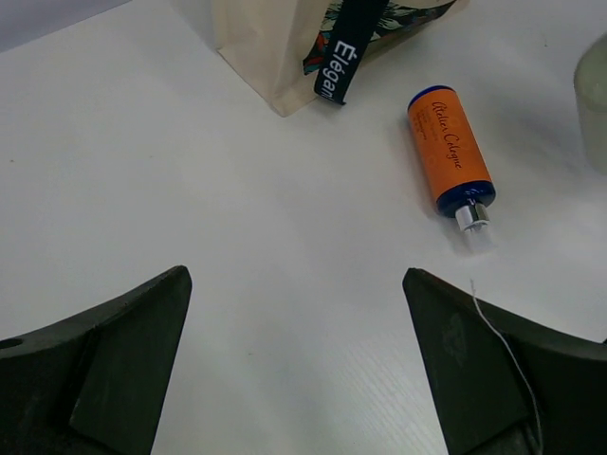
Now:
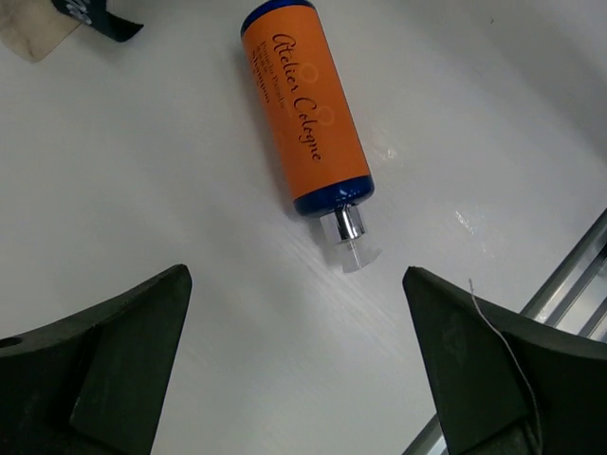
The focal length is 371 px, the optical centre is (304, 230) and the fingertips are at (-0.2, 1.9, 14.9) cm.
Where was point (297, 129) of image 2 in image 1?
[446, 151]
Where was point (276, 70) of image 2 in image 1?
[433, 120]
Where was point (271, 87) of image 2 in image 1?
[429, 130]
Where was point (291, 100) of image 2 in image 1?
[442, 136]
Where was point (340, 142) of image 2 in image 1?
[473, 159]
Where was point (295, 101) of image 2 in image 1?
[445, 136]
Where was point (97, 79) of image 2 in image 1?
[318, 127]
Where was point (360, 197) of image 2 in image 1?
[485, 196]
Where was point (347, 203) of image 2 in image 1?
[474, 198]
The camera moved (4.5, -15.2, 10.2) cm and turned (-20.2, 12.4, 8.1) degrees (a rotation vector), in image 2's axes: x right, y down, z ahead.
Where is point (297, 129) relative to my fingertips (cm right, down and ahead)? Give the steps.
In image 1: (446, 151)
Lens distortion: small
With the camera's turn undone = (446, 151) rotated by (20.2, -12.4, -8.1) degrees = (351, -11)
Parallax in y = -11 - 129 = -140 px
Pixels from centre = -11 - 230 = -241 px
Depth = (focal length * move down - pixels from centre * move ahead) / parallax = (371 * (-15.2) - (-241) * 10.2) / (-140) = (-5639.2 - (-2458.2)) / (-140) = -3181 / (-140) = 22.7 cm
Right of the camera = (x - centre x) * depth / focal length = (297 - 304) * 22.7 / 371 = -0.4 cm
Down from the camera = (y - centre y) * depth / focal length = (129 - 230) * 22.7 / 371 = -6.2 cm
From the fingertips = (right, down, depth) - fingertips = (-0.4, -6.2, 22.7) - (-0.2, 1.9, 14.9) = (-0.2, -8.1, 7.8) cm
Would the fingertips close on that exact spot? no
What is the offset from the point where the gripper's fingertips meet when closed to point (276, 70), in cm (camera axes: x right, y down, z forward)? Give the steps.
In image 1: (433, 120)
Lens distortion: small
With the camera's turn undone = (433, 120) rotated by (20.2, -12.4, -8.1) degrees = (335, -51)
Parallax in y = -51 - 70 = -121 px
Pixels from centre = -51 - 230 = -281 px
Depth = (focal length * move down - pixels from centre * move ahead) / parallax = (371 * (-15.2) - (-281) * 10.2) / (-121) = (-5639.2 - (-2866.2)) / (-121) = -2773 / (-121) = 22.9 cm
Right of the camera = (x - centre x) * depth / focal length = (276 - 304) * 22.9 / 371 = -1.7 cm
Down from the camera = (y - centre y) * depth / focal length = (70 - 230) * 22.9 / 371 = -9.9 cm
From the fingertips = (right, down, depth) - fingertips = (-1.7, -9.9, 22.9) - (-0.2, 1.9, 14.9) = (-1.5, -11.8, 8.0) cm
Would the fingertips close on that exact spot? no
